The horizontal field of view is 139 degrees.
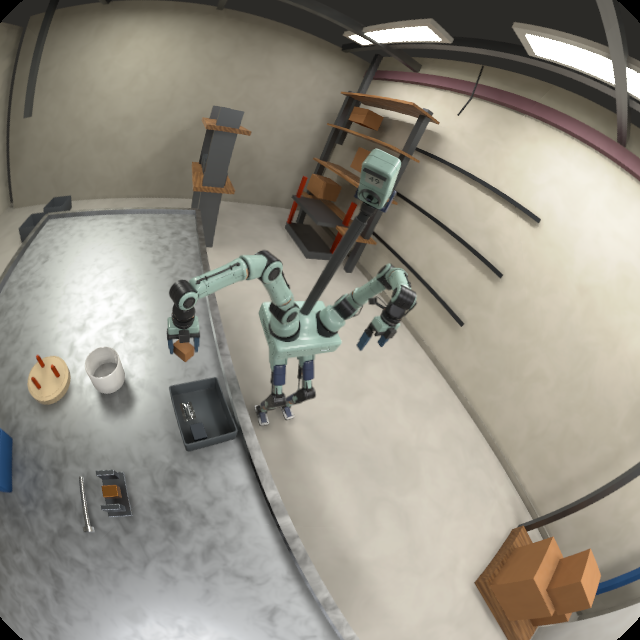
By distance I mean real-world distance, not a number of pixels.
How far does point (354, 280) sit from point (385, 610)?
3.719 meters

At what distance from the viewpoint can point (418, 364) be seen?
2.853m

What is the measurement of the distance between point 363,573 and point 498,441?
202.7 cm

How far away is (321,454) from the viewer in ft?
5.607

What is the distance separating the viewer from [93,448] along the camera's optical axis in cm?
54.4

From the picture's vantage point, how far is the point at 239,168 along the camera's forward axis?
3.921 meters

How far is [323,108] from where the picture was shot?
3.612m

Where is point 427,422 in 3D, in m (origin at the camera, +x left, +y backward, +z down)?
(-1.034, -2.258, 0.986)

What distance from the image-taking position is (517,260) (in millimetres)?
2034

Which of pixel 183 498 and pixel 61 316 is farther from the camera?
pixel 61 316

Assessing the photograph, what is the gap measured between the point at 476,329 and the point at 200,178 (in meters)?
3.594

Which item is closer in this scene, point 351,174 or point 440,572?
point 440,572

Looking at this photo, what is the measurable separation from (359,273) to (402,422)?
2.409 metres

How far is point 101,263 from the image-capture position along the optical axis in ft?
3.557

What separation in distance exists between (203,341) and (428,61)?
4.547 meters

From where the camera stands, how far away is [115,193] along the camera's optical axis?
3.106 meters

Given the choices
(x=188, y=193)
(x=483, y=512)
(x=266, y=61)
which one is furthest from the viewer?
(x=188, y=193)

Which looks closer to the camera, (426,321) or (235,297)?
(235,297)

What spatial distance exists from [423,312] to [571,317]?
5.881 feet

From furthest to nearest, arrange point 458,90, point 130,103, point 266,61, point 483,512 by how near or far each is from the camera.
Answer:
point 266,61 → point 130,103 → point 458,90 → point 483,512

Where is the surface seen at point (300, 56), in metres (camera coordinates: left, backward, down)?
(0.314, -2.713, -4.248)

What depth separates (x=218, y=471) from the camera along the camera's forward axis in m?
0.693

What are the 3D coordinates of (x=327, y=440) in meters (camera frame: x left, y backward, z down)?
(-0.056, -1.810, 0.892)
